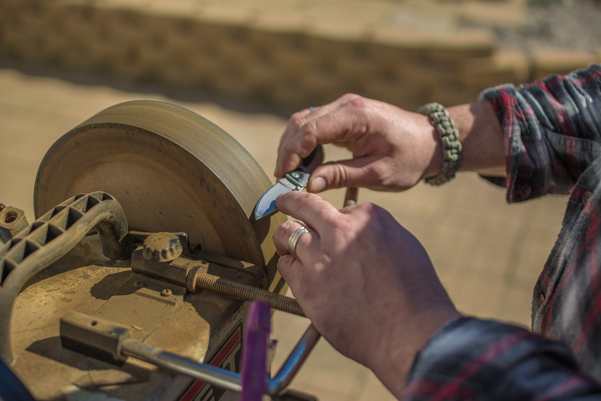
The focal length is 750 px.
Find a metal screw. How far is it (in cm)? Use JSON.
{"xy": [247, 292], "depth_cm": 58.6}
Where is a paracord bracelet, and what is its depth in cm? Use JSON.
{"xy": [446, 141], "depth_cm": 77.4}
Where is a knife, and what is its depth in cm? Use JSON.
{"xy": [289, 183], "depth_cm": 67.7}
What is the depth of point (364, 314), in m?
0.55
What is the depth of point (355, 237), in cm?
58.0
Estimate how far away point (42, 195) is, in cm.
69.0
